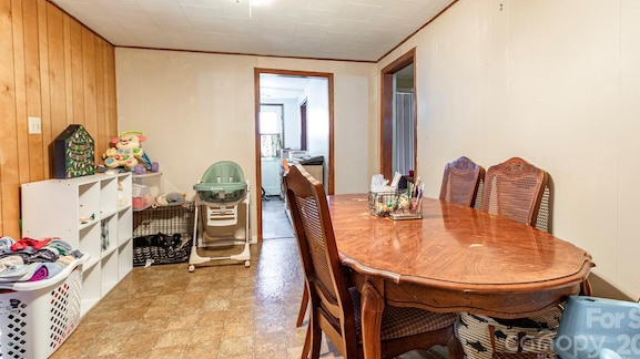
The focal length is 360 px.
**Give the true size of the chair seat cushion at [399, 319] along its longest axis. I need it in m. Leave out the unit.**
0.465

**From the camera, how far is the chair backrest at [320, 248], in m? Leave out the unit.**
1.243

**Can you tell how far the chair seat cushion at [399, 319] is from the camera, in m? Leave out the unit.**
1.268

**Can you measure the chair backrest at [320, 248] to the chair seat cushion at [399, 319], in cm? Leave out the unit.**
37.8

